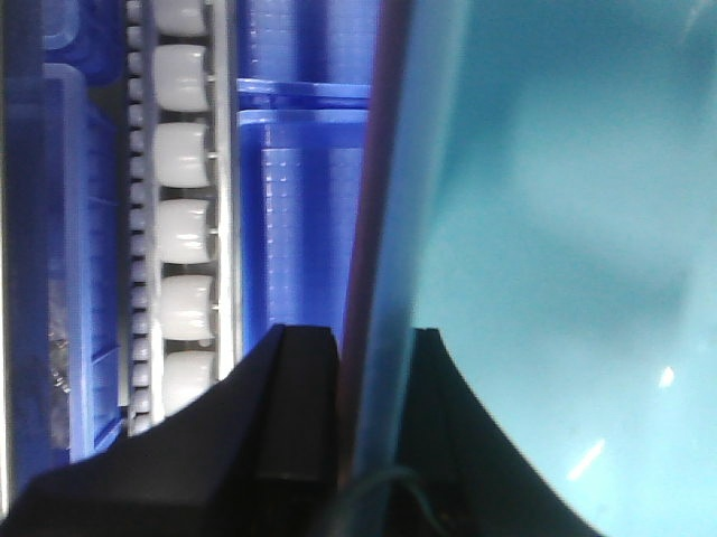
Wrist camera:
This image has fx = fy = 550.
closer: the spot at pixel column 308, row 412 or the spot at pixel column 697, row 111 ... The spot at pixel column 308, row 412.
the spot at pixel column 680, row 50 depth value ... 17.0 centimeters.
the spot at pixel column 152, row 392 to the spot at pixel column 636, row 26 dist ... 23.5 centimeters.
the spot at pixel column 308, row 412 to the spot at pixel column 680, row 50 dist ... 16.0 centimeters.
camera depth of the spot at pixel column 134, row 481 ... 6.1 centimeters.
